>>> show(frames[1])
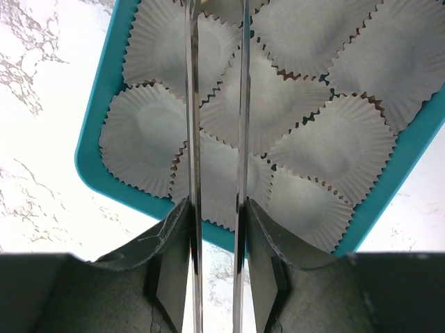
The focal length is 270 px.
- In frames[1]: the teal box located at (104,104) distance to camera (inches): 7.0
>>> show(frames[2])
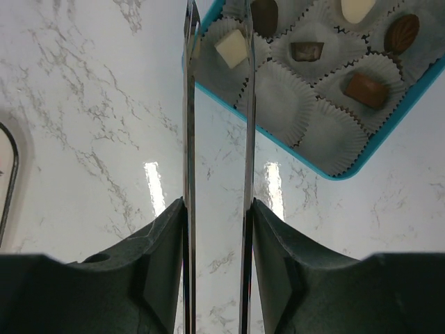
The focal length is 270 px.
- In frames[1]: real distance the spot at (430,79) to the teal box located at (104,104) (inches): 7.9
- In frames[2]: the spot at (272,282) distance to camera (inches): 3.4
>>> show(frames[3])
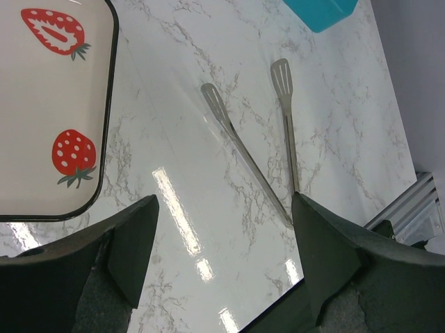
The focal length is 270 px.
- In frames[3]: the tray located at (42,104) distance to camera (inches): 11.4
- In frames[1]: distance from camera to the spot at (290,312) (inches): 2.3
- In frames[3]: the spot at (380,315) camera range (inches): 2.6
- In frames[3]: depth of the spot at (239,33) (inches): 16.1
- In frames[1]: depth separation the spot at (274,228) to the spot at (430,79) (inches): 2.4
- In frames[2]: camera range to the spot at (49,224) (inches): 13.1
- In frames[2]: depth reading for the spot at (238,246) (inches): 12.4
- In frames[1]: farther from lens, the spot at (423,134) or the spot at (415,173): spot at (415,173)
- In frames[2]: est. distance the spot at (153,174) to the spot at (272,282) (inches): 9.6
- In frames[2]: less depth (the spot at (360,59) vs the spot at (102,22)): spot at (360,59)
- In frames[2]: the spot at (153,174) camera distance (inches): 12.2
